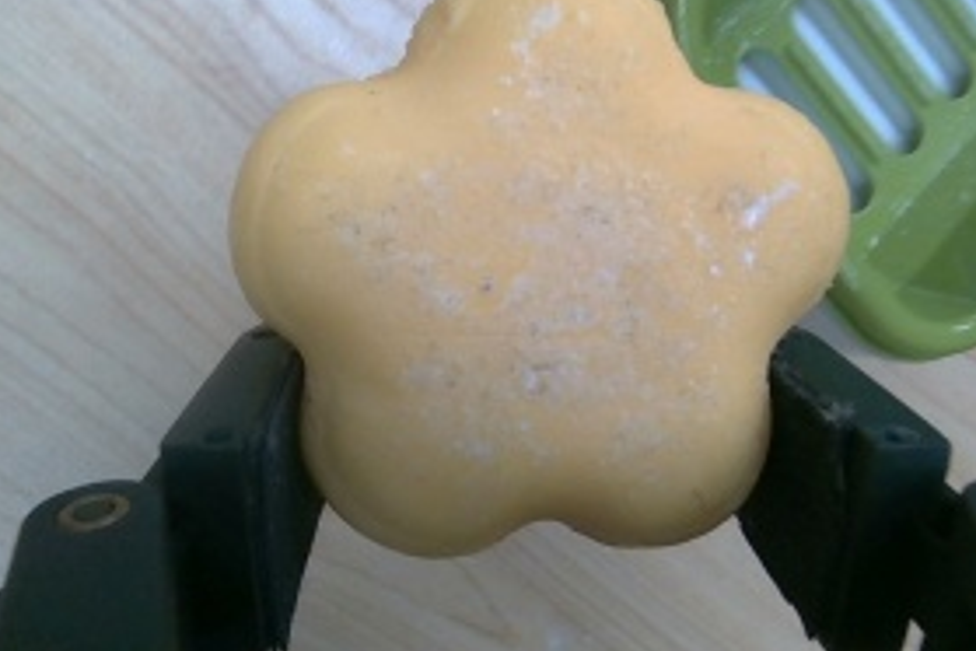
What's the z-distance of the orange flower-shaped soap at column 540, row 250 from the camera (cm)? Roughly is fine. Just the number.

7

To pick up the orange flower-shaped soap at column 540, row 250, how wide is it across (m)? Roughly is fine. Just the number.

0.06

